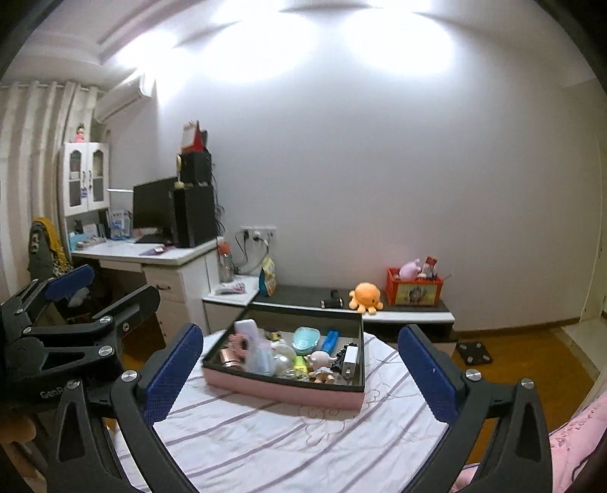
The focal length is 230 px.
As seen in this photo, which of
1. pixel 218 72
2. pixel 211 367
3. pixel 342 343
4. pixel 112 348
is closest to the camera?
pixel 112 348

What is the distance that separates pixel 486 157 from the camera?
1069mm

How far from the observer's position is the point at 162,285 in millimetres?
1142

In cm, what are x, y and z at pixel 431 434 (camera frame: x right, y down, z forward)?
(19.8, 26.1, 23.3)

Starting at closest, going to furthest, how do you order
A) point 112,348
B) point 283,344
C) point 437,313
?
point 112,348
point 283,344
point 437,313

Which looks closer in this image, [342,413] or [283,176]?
[342,413]

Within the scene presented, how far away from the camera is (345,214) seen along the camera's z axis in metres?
1.38

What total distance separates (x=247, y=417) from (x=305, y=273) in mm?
1250

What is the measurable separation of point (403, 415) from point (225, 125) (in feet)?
5.60

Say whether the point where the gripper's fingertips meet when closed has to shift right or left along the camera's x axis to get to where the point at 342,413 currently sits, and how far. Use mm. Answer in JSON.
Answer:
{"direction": "right", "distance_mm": 67}

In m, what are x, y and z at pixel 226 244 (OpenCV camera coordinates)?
(-0.472, -0.105, 1.482)

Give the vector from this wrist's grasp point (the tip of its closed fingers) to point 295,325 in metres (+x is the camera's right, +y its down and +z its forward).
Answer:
(-0.009, 0.117, 0.410)

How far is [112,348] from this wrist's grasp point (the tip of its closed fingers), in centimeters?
10.0

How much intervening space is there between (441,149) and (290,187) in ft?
3.29

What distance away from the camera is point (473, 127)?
1.03m

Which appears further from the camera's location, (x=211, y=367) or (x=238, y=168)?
(x=238, y=168)

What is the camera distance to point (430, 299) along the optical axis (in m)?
1.20

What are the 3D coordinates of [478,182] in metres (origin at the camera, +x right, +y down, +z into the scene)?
(1.176, -0.510, 1.135)

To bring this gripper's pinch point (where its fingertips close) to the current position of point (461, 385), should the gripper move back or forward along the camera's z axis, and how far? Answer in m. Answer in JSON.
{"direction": "back", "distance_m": 0.065}

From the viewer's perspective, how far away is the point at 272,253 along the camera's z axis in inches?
60.57

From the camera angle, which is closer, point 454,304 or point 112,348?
point 112,348

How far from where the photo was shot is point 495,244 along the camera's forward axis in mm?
1210

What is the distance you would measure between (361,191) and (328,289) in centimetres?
65.1

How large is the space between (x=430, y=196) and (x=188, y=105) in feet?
5.97

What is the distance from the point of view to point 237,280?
1.52 meters

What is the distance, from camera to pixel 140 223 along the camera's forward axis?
1.50 metres

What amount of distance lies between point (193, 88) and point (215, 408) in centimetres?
195.6
